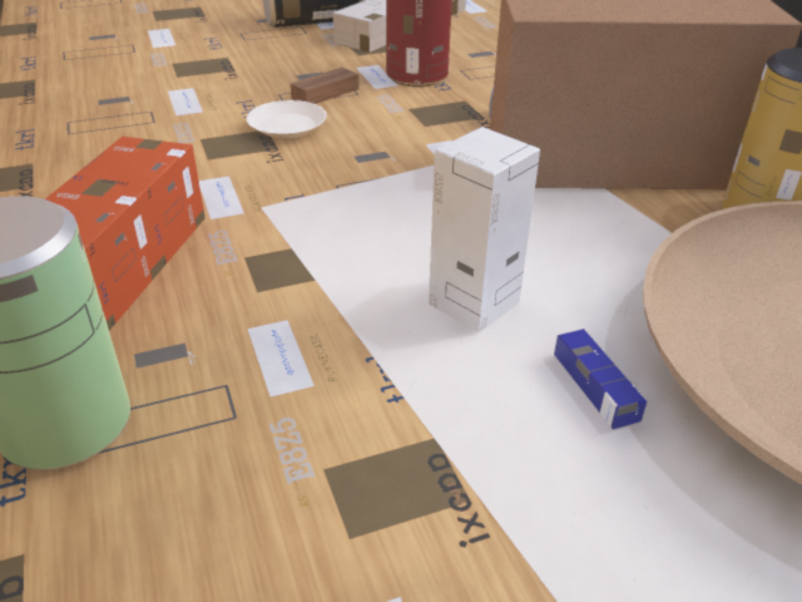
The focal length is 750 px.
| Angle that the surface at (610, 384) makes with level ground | 1° |
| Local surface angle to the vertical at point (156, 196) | 0° |
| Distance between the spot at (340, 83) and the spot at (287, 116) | 74 mm |
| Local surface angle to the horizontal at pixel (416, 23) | 90° |
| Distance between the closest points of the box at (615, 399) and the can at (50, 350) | 241 mm |
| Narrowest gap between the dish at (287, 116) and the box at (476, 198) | 243 mm |
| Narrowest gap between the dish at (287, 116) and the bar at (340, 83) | 14 mm |
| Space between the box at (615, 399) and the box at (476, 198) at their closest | 44 mm |
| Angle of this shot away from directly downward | 52° |
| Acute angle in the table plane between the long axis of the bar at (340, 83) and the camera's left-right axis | 43° |
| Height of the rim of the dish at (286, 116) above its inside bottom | 9 mm |
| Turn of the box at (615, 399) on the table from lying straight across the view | 70° |
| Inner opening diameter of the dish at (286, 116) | 70 mm |
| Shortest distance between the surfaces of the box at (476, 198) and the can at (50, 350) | 189 mm |
